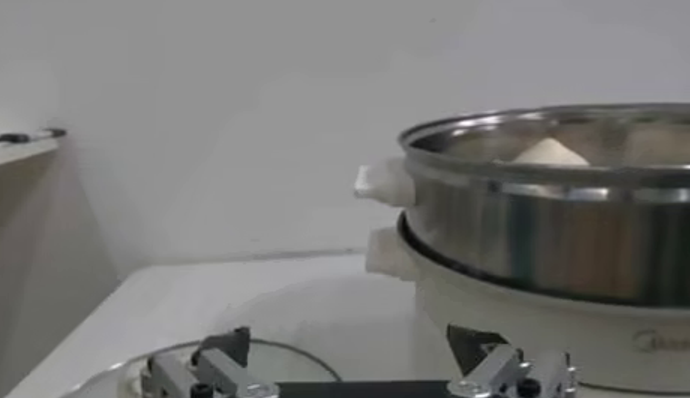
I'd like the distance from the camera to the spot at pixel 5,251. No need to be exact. 75 centimeters
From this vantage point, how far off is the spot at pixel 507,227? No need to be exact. 28 centimeters
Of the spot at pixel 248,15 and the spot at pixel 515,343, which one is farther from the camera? The spot at pixel 248,15
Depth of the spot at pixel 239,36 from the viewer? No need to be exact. 67 centimeters
